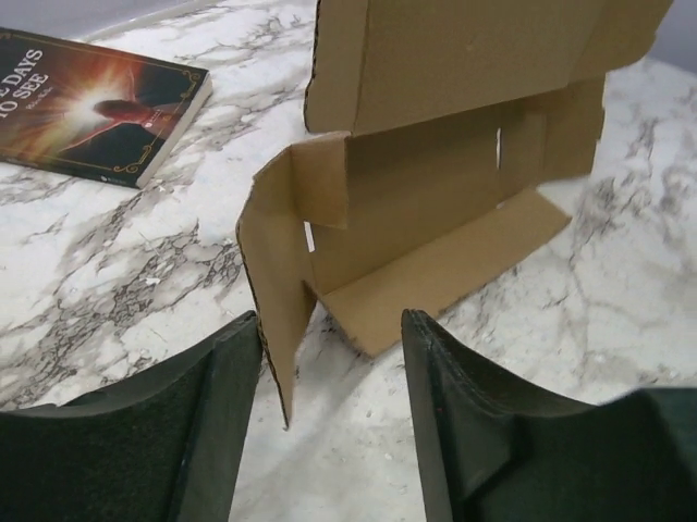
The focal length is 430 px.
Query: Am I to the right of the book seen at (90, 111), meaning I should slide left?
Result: Yep
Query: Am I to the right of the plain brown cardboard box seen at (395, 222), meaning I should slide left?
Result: Nope
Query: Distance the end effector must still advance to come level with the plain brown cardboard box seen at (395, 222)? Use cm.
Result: 10.4 cm
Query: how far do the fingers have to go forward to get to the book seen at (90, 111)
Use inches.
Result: 9.7 in
